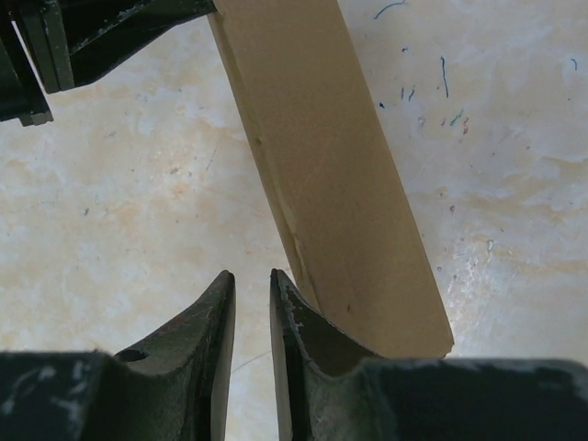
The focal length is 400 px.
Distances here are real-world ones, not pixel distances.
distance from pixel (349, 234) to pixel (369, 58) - 5.8 inches
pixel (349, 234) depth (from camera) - 6.1 inches
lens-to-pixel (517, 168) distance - 9.4 inches
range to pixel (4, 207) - 12.6 inches
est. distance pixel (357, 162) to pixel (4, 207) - 12.5 inches
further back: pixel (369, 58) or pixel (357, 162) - pixel (369, 58)
